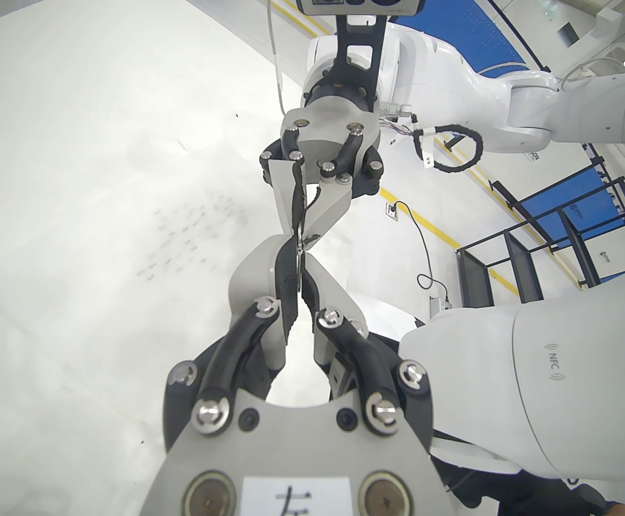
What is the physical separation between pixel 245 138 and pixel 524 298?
1.958 metres

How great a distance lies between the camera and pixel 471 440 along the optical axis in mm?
275

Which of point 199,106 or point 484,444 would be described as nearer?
point 484,444

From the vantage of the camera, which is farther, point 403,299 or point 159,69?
point 403,299

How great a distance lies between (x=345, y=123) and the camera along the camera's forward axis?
6.57 inches

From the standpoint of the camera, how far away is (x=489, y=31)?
190.7 centimetres

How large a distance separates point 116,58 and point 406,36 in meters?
0.377

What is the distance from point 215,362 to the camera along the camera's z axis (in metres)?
0.070

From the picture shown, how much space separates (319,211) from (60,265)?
9.37 inches

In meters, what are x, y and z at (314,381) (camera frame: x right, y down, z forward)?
(0.012, 0.153, 0.288)

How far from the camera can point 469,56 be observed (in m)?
2.131

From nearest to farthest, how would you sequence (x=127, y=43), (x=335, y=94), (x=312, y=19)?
(x=335, y=94), (x=127, y=43), (x=312, y=19)

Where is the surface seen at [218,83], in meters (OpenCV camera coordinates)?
(-0.145, -0.297, 0.384)

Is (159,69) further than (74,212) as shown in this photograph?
Yes

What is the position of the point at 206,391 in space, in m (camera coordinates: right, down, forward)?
(-0.027, 0.036, 0.062)

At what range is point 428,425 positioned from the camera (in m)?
0.064

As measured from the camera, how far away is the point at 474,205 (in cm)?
275.4

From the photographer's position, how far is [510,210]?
140.68 inches

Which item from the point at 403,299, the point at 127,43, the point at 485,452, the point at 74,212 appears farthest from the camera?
the point at 403,299

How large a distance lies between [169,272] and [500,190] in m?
4.648

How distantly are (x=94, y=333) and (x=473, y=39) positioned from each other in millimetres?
3343

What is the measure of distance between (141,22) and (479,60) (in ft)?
10.200

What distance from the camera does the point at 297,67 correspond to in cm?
185.6
